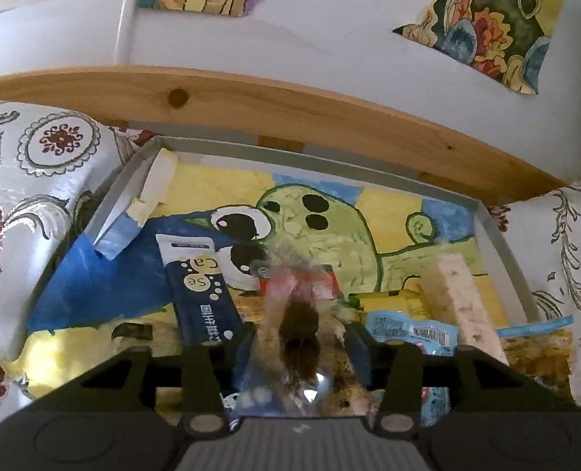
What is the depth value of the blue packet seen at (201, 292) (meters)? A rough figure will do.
That's 0.19 meters.

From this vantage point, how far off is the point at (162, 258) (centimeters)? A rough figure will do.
That's 21 centimeters.

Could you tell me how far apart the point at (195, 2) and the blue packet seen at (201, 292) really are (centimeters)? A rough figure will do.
Somewhere around 30 centimeters.

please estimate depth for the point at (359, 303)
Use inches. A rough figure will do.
Around 8 inches.

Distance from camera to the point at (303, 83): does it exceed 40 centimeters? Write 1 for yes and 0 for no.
0

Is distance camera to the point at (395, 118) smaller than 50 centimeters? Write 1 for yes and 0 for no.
1

